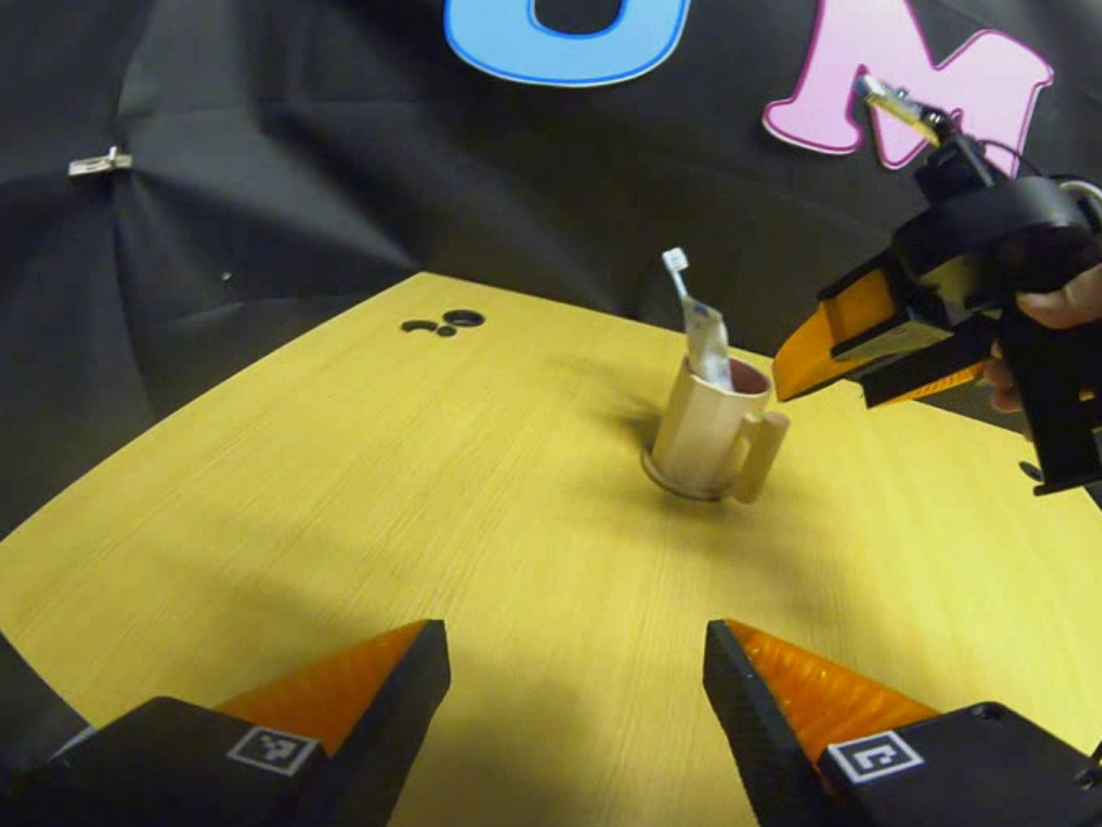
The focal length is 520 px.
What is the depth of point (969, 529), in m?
0.433
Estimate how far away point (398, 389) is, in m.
0.470
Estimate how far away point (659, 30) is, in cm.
42.9
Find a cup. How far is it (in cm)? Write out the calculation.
Position in the image: (711, 452)
Opposite edges: (665, 409), (776, 454)
Size in the image = √((776 - 665)² + (454 - 409)²) = 120 px
True size ≈ 9.5 cm
Depth = focal length × true size / size in the image = 520 × 9.5 / 120 = 41.2 cm
